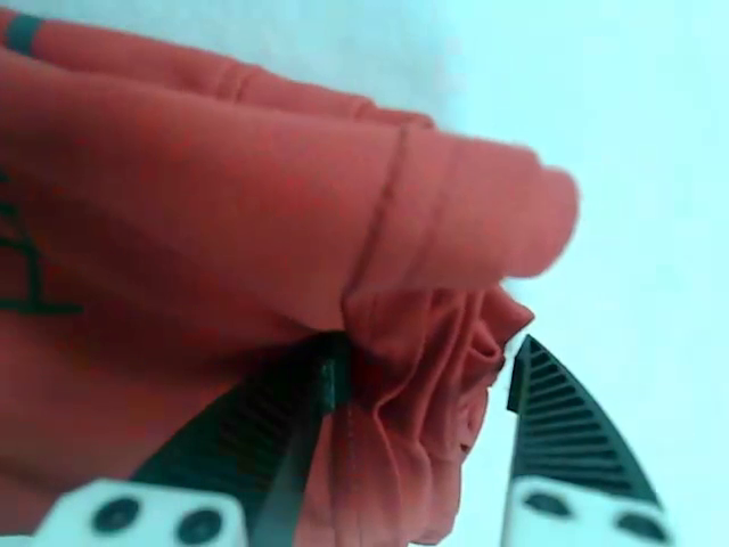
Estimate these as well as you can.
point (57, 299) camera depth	11.6 cm.
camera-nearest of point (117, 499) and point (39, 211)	Point (117, 499).
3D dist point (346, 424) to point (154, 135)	7.5 cm.
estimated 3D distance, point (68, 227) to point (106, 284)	1.5 cm.
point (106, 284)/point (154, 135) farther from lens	Point (106, 284).
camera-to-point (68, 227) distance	10.7 cm.
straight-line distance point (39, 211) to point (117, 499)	6.3 cm.
